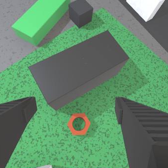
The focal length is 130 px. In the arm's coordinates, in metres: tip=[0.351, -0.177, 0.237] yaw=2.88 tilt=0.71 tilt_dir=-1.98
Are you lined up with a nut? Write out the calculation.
Nut: at (86, 126)
Going straight down, the gripper lands at: (76, 118)
Gap right in the image ~ 0.021 m
Gap up in the image ~ -0.015 m
Image right, in the arm's axes = (cos(yaw), sin(yaw)) = (cos(2.88), sin(2.88)) = (-0.966, 0.259)
Image up, in the arm's axes = (-sin(yaw), cos(yaw)) = (-0.259, -0.966)
Move = gap right * image right + gap up * image up = 0.021 * (-0.966, 0.259) + (-0.015) * (-0.259, -0.966) = (-0.016, 0.020) m
Target = tip + move = (0.351, -0.177) + (-0.016, 0.020) = (0.335, -0.157) m
Distance to move = sqrt((-0.016)**2 + 0.020**2) = 0.026 m
Lined up (within 0.02 m)? 0.026 >= 0.02, so no
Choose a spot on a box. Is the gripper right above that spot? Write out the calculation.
Box: at (78, 69)
Going straight down, the gripper lands at: (76, 118)
Gap right in the image ~ 0.001 m
Gap up in the image ~ 0.074 m
Image right, in the arm's axes = (cos(yaw), sin(yaw)) = (cos(2.88), sin(2.88)) = (-0.966, 0.259)
Image up, in the arm's axes = (-sin(yaw), cos(yaw)) = (-0.259, -0.966)
Move = gap right * image right + gap up * image up = 0.001 * (-0.966, 0.259) + 0.074 * (-0.259, -0.966) = (-0.020, -0.071) m
Target = tip + move = (0.351, -0.177) + (-0.020, -0.071) = (0.331, -0.248) m
Distance to move = sqrt((-0.020)**2 + (-0.071)**2) = 0.074 m
Lined up (within 0.02 m)? 0.074 >= 0.02, so no
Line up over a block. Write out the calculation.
Block: at (80, 12)
Going straight down, the gripper lands at: (76, 118)
Gap right in the image ~ -0.001 m
Gap up in the image ~ 0.239 m
Image right, in the arm's axes = (cos(yaw), sin(yaw)) = (cos(2.88), sin(2.88)) = (-0.966, 0.259)
Image up, in the arm's axes = (-sin(yaw), cos(yaw)) = (-0.259, -0.966)
Move = gap right * image right + gap up * image up = -0.001 * (-0.966, 0.259) + 0.239 * (-0.259, -0.966) = (-0.061, -0.231) m
Target = tip + move = (0.351, -0.177) + (-0.061, -0.231) = (0.290, -0.408) m
Distance to move = sqrt((-0.061)**2 + (-0.231)**2) = 0.239 m
Already lined up (within 0.02 m)? 0.239 >= 0.02, so no
